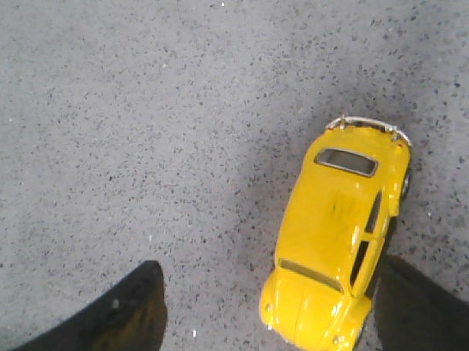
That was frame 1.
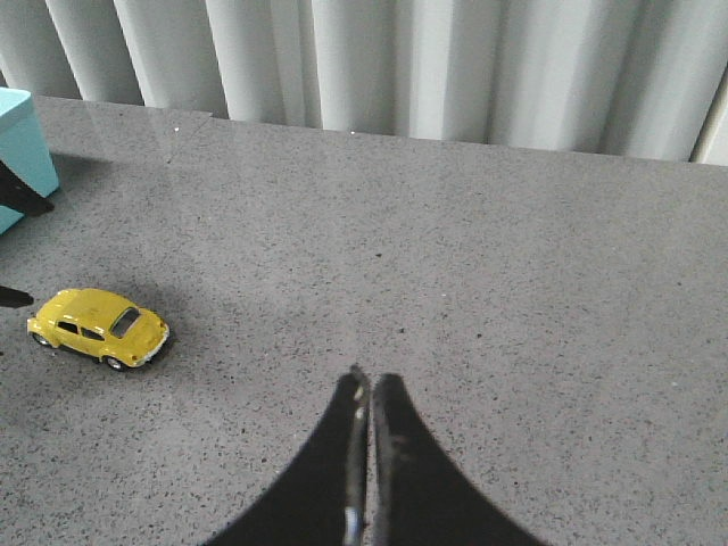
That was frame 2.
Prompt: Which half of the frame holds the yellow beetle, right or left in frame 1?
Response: right

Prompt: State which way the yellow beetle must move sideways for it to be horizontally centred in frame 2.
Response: right

